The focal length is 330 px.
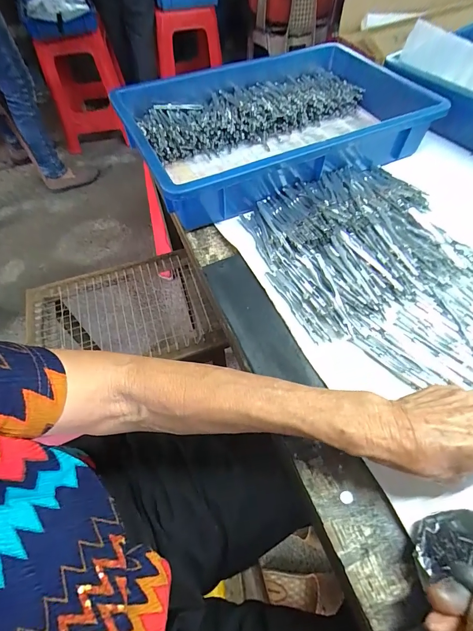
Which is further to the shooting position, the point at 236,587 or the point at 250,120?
the point at 250,120

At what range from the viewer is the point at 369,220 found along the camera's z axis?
16.19 inches

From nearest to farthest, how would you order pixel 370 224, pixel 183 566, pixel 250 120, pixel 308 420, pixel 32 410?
pixel 32 410 → pixel 308 420 → pixel 183 566 → pixel 370 224 → pixel 250 120

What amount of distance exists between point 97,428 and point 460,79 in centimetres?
70.1

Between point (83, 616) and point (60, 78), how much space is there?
2652 millimetres

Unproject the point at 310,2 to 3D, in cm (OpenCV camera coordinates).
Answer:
(30.2, -127.1, 133.4)

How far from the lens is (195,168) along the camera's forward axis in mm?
528

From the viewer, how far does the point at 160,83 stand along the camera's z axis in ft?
1.78

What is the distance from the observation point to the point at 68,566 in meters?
0.23

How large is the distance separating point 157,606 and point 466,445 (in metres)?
0.26

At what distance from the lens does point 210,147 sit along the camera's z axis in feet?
1.75

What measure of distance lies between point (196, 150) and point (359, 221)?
0.951 ft

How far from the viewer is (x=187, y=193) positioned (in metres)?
0.37

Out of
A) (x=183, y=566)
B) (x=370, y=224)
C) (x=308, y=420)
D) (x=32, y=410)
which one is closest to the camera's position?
(x=32, y=410)

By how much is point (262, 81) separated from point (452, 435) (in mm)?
613

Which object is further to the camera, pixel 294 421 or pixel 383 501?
pixel 383 501

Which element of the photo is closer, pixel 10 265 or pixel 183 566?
pixel 183 566

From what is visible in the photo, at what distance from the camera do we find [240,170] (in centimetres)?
38.3

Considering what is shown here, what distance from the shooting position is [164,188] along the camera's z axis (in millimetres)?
375

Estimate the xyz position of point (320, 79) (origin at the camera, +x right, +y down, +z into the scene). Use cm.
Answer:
(15.5, -43.6, 60.8)

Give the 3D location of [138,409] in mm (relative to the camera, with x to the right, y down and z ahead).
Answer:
(-75, 72, 253)

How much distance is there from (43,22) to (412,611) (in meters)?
2.98

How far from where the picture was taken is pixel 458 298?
364 mm
